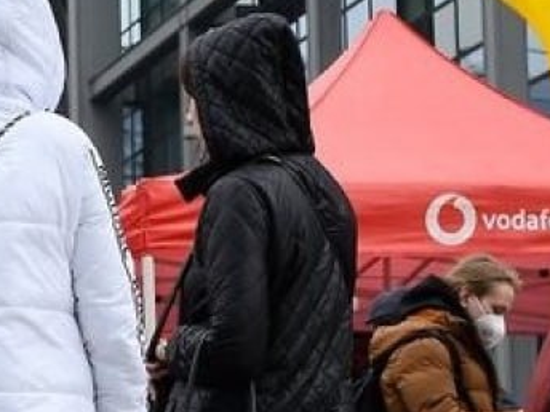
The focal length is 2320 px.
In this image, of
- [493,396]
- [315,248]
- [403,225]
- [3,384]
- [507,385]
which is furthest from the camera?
[507,385]

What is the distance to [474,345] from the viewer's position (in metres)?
7.83

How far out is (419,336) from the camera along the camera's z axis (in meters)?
7.73

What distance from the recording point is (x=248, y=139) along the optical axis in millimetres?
5434

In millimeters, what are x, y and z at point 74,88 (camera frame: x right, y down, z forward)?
(-3551, -2085, 41096)

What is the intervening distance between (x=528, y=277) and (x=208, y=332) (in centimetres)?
764

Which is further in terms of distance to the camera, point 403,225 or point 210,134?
point 403,225

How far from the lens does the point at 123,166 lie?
131ft

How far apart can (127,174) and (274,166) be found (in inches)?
1366

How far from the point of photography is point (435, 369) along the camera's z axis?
25.1 feet

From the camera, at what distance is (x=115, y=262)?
15.6 feet

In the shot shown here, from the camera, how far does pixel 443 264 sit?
11690mm

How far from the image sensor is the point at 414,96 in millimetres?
10974

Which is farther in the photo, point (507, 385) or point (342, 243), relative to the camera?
point (507, 385)

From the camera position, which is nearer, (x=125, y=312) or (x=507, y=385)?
(x=125, y=312)

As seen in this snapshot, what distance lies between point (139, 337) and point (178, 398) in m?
0.62

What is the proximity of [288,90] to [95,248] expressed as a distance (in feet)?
3.21

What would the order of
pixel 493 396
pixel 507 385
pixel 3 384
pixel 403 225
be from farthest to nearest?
pixel 507 385, pixel 403 225, pixel 493 396, pixel 3 384

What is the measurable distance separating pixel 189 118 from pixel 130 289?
1.05m

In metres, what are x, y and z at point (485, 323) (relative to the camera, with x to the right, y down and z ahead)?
(0.74, 0.42, 8.29)

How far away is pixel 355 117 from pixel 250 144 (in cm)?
529

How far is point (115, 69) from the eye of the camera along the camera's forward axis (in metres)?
39.5

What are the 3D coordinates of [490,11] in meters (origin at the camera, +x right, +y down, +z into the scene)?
(2.37, -2.14, 25.99)
